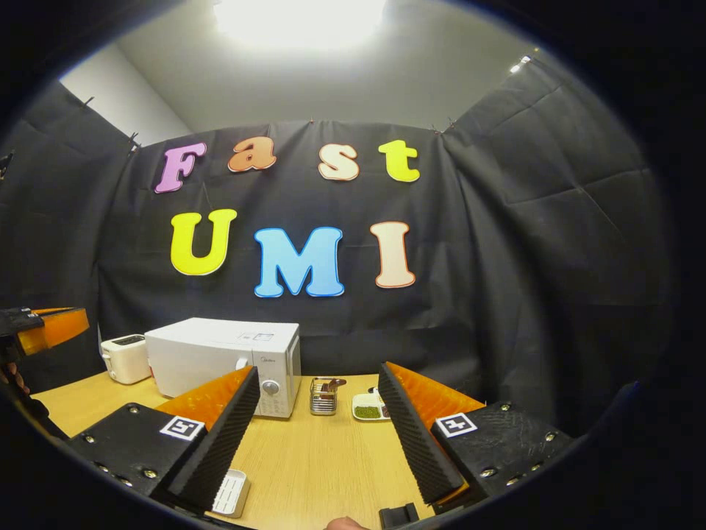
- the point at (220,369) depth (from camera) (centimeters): 44.5
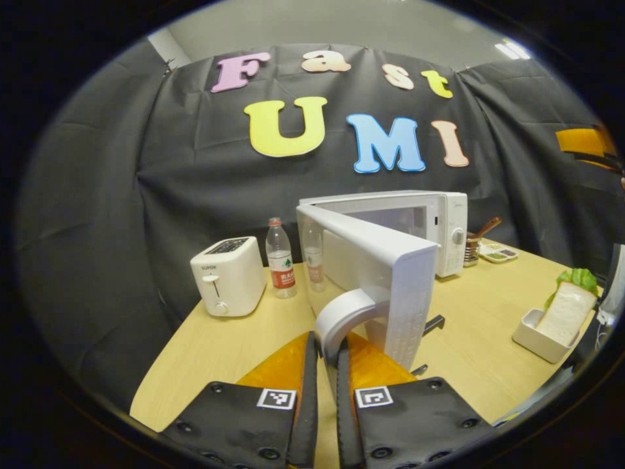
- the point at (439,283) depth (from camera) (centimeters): 49.4
